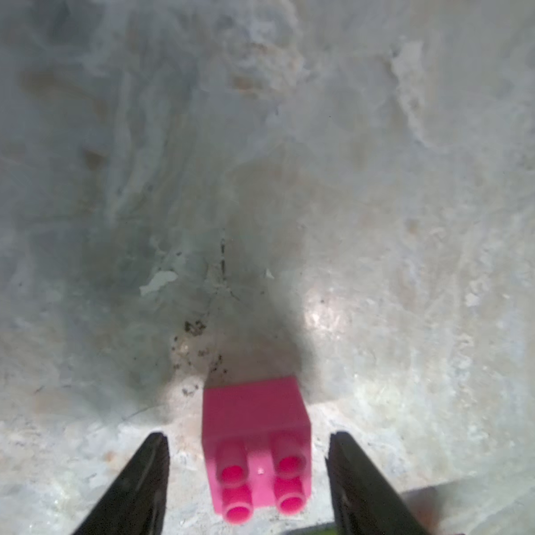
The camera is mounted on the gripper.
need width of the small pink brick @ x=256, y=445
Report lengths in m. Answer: 0.033 m.
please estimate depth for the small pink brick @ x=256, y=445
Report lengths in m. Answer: 0.092 m.
